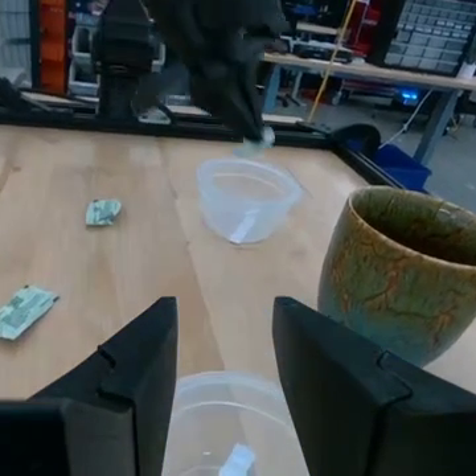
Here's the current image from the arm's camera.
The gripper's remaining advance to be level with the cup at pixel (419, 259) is 12cm.
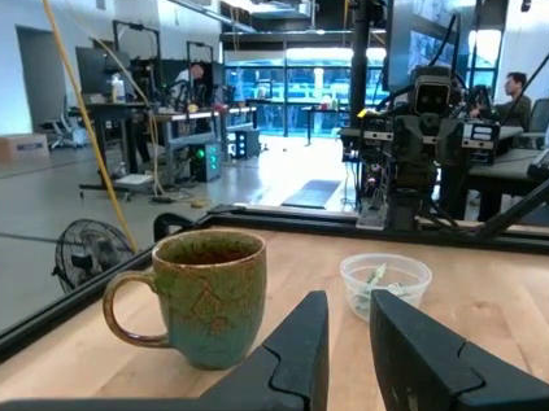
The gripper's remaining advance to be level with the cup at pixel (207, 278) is 21cm.
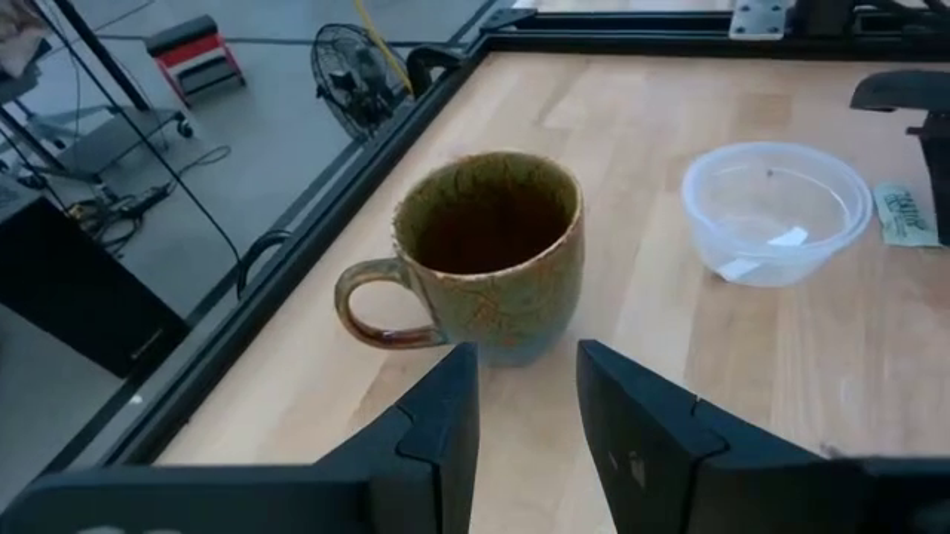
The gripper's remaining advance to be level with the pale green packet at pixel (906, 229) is 23cm.
